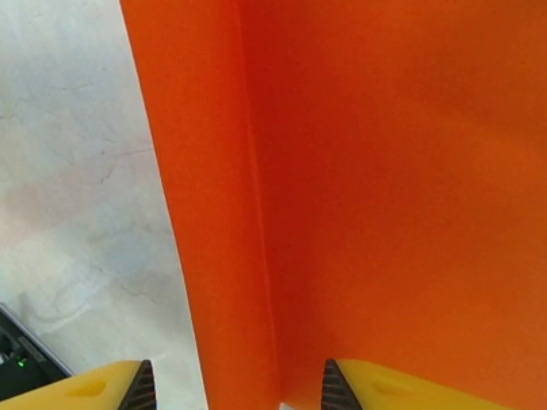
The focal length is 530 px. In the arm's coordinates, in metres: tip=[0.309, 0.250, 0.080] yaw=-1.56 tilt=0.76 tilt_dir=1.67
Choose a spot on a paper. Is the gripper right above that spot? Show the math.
Paper: pixel (412, 130)
Where the gripper would land: (426, 220)
Gap right in the picture: about -0.008 m
Gap up in the picture: about 0.023 m
Picture right, in the arm's axes = (cos(yaw), sin(yaw)) = (cos(-1.56), sin(-1.56)) = (0.011, -1.000)
Picture up, in the arm's axes = (-sin(yaw), cos(yaw)) = (1.000, 0.011)
Move = gap right * picture right + gap up * picture up = -0.008 * (0.011, -1.000) + 0.023 * (1.000, 0.011) = (0.023, 0.008) m
Goal = tip + move = (0.309, 0.250) + (0.023, 0.008) = (0.332, 0.258) m
Length of the move = sqrt(0.023^2 + 0.008^2) = 0.024 m
Lined up (within 0.02 m)? 0.024 >= 0.02, so no
